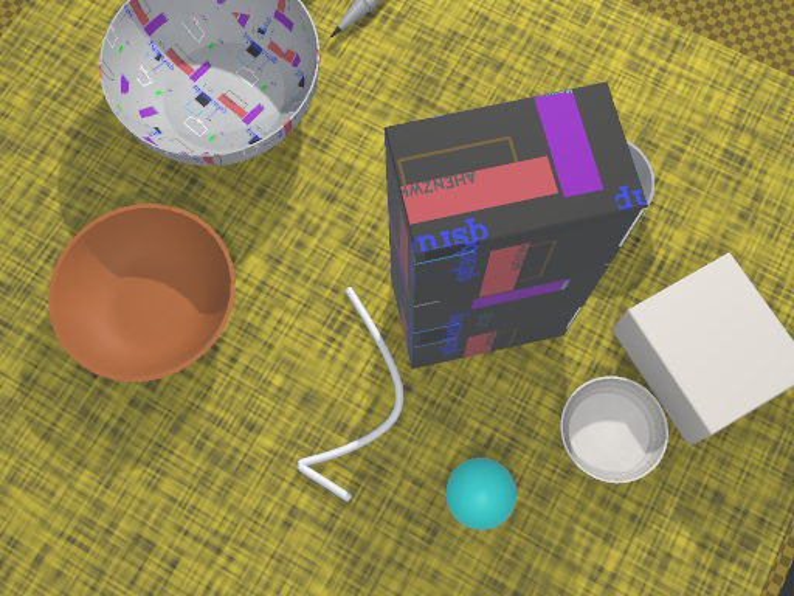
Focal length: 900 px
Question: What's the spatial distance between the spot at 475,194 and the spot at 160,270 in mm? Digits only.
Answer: 295

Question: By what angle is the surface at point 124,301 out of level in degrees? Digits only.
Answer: 0

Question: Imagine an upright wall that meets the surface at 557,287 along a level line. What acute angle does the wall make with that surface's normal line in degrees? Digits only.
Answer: 90

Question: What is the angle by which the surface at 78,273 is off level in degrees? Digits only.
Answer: 55

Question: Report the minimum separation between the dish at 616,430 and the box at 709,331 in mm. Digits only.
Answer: 7

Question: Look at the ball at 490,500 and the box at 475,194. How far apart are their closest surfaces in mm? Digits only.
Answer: 68

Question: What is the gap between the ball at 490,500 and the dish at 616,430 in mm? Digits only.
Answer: 38

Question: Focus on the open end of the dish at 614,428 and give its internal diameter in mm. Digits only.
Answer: 64

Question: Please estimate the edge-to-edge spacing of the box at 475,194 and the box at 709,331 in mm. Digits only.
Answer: 32

